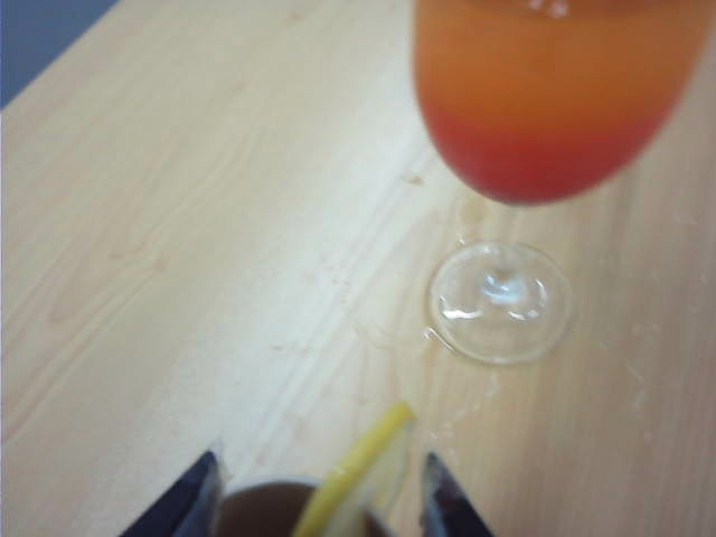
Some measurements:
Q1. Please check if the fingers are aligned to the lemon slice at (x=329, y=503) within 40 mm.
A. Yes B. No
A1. A

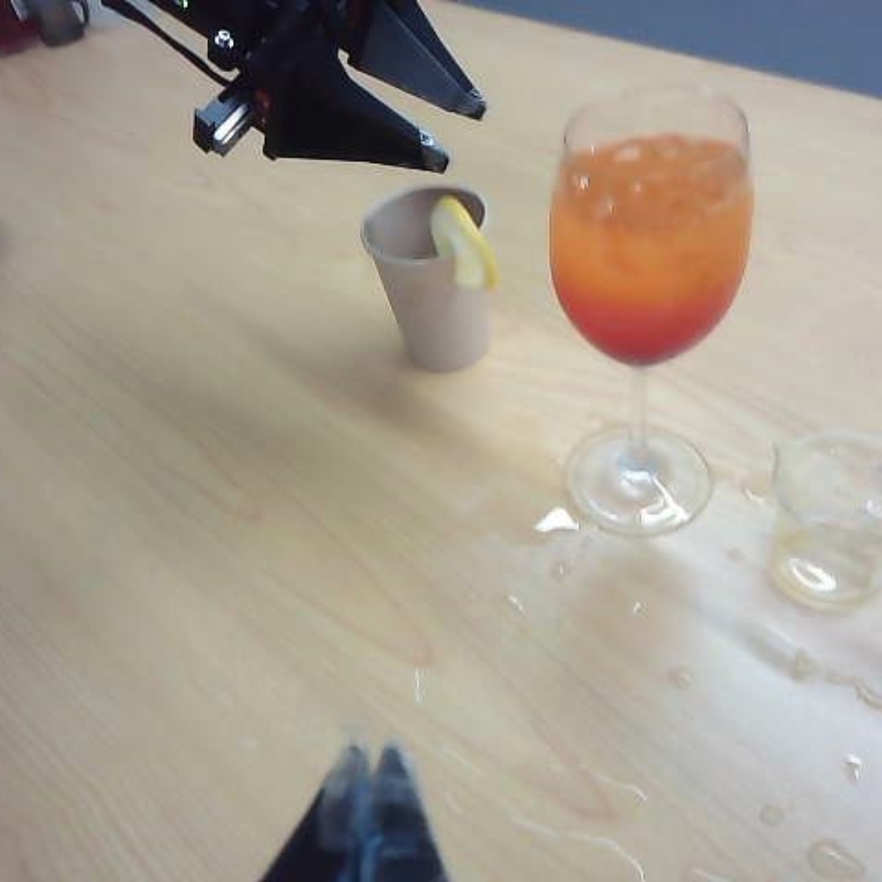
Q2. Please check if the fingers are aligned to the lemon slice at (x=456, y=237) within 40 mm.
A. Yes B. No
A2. B

